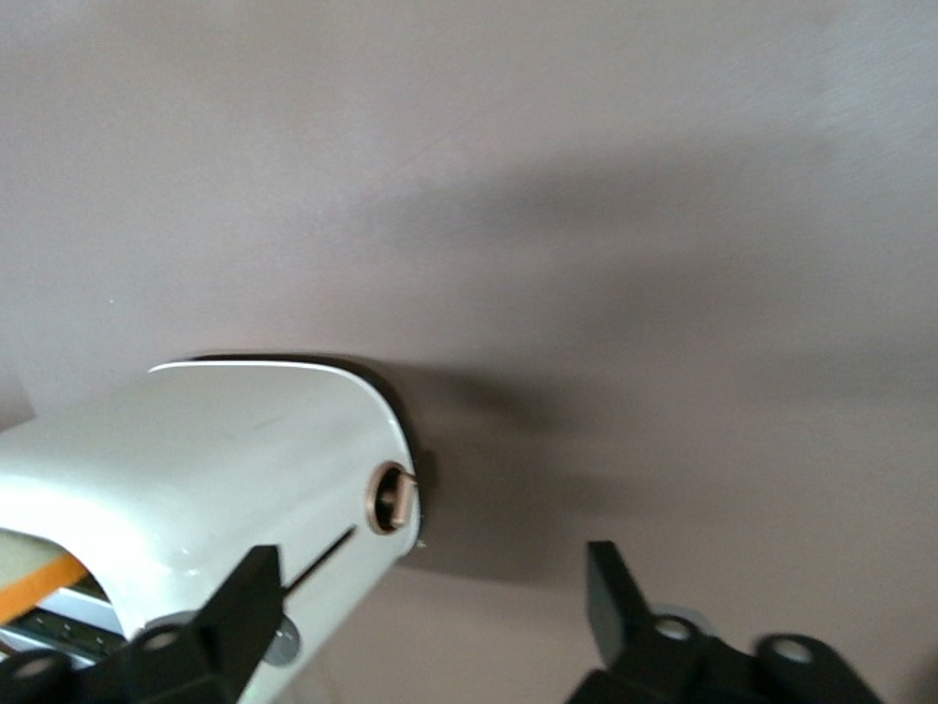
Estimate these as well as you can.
| lateral correction for the toaster button seen at (x=392, y=497) | left |
| remaining stroke from fingertips to the toaster button seen at (x=392, y=497) (inches) | 6 |
